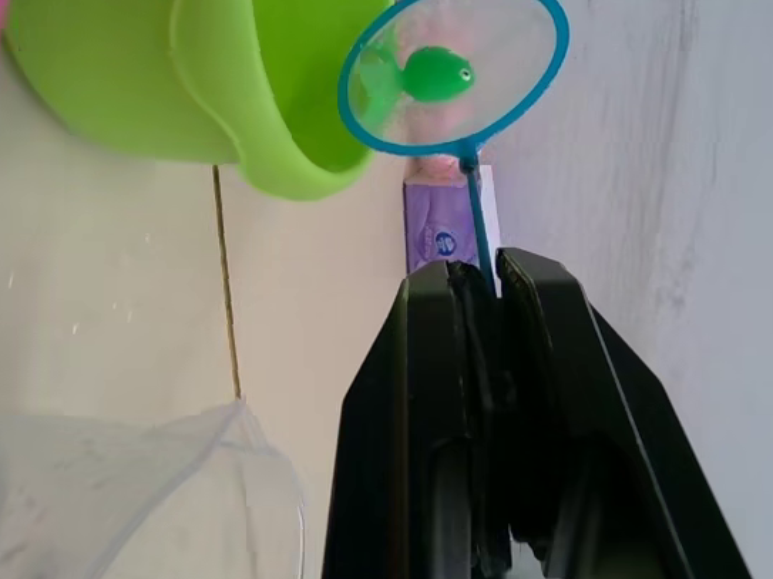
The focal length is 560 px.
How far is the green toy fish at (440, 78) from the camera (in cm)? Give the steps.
True size ≈ 1.9 cm
Edges: (407, 62), (465, 91)
Size in pixels = √((465 - 407)² + (91 - 62)²) = 65 px
Depth = focal length × true size / size in pixels = 560 × 1.9 / 65 = 16.4 cm
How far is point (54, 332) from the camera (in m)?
0.180
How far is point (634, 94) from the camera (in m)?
0.556
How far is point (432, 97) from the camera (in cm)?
16.1
